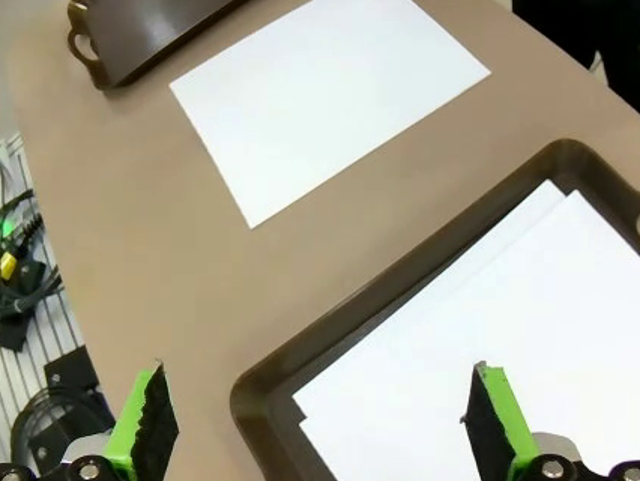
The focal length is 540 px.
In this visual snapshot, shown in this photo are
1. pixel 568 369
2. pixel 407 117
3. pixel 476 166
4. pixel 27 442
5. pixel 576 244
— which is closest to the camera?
pixel 568 369

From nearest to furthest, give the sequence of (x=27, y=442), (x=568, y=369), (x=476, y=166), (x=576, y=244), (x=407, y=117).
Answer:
(x=568, y=369) < (x=576, y=244) < (x=476, y=166) < (x=407, y=117) < (x=27, y=442)

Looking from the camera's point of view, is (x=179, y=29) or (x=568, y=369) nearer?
(x=568, y=369)

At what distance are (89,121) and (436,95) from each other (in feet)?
1.506

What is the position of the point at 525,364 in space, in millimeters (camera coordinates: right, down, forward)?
(166, 102, 412)

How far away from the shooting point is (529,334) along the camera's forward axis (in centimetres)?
42.0

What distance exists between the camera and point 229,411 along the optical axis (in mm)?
474

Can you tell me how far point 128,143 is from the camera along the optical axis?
2.099 feet

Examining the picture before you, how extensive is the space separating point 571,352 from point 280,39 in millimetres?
477

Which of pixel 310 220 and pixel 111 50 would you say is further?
pixel 111 50

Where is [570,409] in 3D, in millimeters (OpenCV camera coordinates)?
(199, 136, 387)

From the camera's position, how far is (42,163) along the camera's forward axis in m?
0.680

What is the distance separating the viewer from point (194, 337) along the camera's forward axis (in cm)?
51.2

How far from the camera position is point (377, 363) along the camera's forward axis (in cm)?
44.8

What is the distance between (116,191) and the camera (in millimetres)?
615

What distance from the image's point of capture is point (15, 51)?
2.728 ft

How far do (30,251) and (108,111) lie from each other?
1.038 feet

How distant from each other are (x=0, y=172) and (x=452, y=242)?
82.9 centimetres

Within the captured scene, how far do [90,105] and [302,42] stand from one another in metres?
0.313

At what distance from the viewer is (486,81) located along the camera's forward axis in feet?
1.720

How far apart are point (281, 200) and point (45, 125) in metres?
0.422

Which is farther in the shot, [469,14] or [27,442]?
[27,442]

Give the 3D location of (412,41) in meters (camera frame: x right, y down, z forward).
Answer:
(0.103, -0.221, 0.571)
